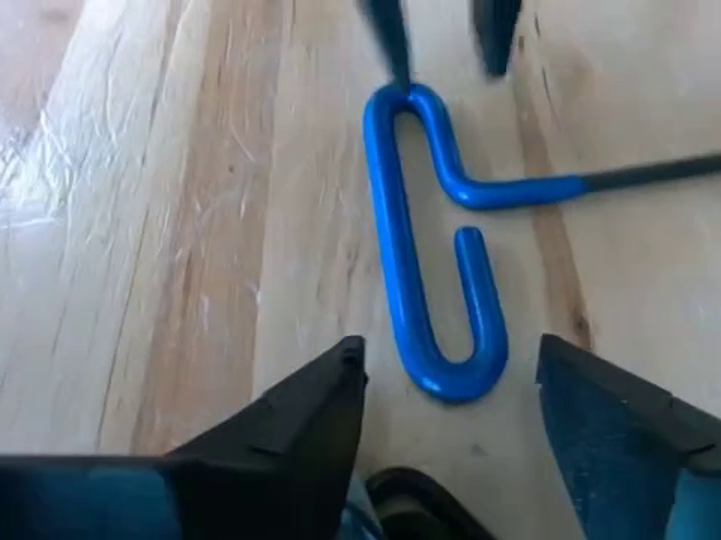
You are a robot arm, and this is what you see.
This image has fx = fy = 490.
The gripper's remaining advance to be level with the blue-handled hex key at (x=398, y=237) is 32 mm.
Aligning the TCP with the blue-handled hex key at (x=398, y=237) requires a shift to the left.
